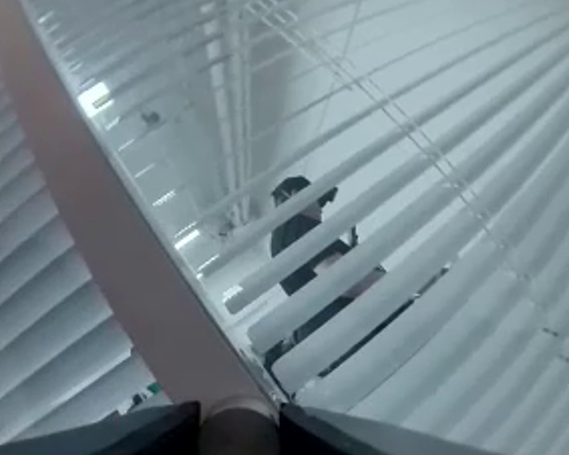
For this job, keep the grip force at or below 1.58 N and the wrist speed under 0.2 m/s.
Operator: Which is nearer in depth, the point at 230,85 or the point at 177,367?
Robot: the point at 177,367
Operator: Could you estimate how far the point at 35,409 is from the camera in cm? Round it.
Robot: about 12 centimetres
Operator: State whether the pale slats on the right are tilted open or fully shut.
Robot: The slats are tilted open, with gaps between them.
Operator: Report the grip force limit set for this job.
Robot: The grip force limit is 1.58 N.
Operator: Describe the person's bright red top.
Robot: The top is dark, not bright red.
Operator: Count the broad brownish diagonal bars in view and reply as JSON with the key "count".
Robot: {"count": 1}
Operator: How much more remote from the camera is the point at 125,206 than the spot seen at 238,449 in cm? Round it.
Robot: about 3 centimetres
